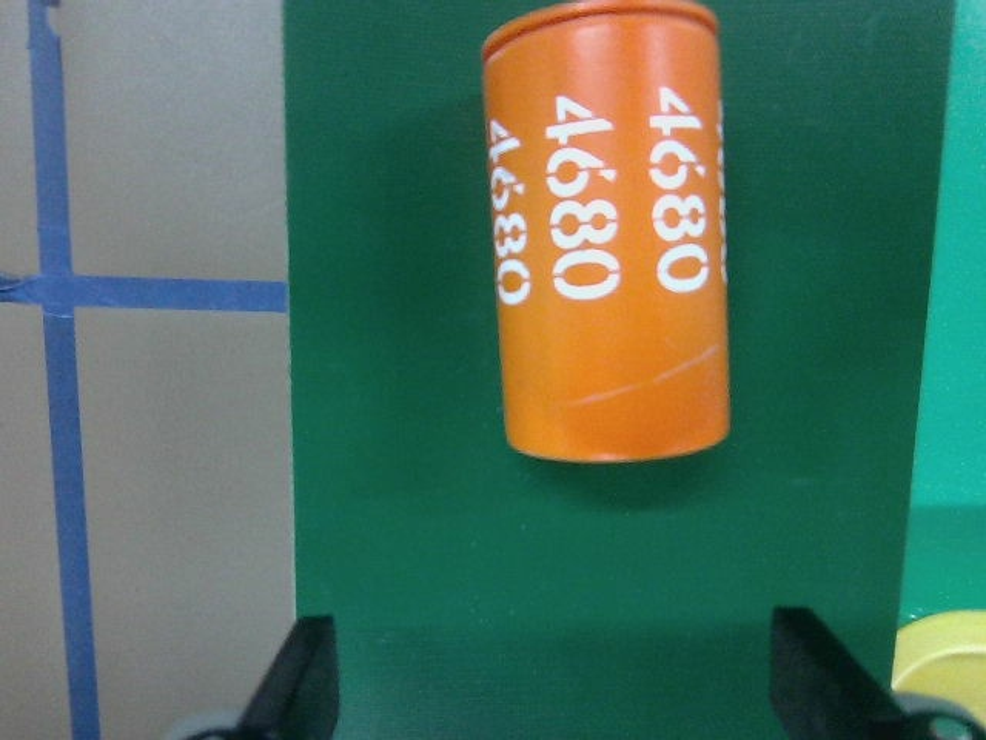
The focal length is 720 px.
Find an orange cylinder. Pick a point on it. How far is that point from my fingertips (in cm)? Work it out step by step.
Where the fingertips would meet: pixel (548, 628), depth: about 16.0 cm
Orange cylinder: pixel (604, 108), depth: about 12.3 cm
Ahead = object depth - fingertip depth = 12.3 - 16.0 = -3.7 cm
Right of the fingertips: about 0.7 cm
Down from the fingertips: about -10.3 cm
Distance = sqrt(ahead^2 + right^2 + down^2) = sqrt((-3.7)^2 + 0.7^2 + (-10.3)^2) = 11.0 cm
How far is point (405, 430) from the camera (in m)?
0.167
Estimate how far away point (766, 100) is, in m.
0.159
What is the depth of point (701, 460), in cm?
17.0
